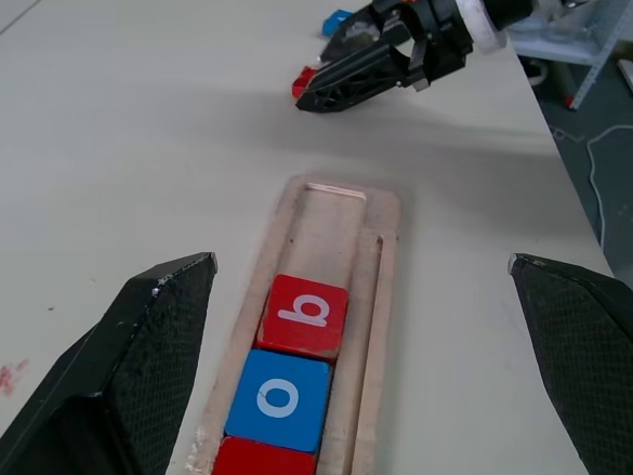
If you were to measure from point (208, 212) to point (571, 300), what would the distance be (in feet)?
0.525

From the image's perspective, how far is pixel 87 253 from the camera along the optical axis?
181 mm

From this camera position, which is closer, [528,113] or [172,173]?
[172,173]

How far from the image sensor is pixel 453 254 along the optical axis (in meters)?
0.203

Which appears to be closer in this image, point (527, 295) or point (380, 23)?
point (527, 295)

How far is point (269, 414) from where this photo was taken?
140 mm

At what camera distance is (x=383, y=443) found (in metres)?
0.148

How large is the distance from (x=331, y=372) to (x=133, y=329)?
103 millimetres

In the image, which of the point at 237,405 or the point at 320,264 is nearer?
the point at 237,405

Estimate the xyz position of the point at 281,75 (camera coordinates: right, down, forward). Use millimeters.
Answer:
(-23, -108, 283)

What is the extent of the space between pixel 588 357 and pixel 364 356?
0.097 metres

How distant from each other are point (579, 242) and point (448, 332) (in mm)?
96

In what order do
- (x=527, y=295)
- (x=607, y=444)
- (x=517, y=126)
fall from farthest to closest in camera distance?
(x=517, y=126)
(x=527, y=295)
(x=607, y=444)

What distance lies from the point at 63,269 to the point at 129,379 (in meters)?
0.137

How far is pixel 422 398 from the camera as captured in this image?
15.9cm

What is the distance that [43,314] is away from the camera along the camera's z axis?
0.163 metres

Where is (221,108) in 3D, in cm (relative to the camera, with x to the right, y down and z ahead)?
(-5.6, -7.6, 25.3)

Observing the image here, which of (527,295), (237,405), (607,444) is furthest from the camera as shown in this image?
(237,405)

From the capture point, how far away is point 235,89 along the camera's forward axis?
0.267 metres

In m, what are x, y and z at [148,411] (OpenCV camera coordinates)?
(-0.026, 0.027, 0.067)

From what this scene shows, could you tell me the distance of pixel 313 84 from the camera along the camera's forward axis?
0.821 feet

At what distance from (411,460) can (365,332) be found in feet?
0.155

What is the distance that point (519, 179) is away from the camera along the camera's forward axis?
24.2 cm
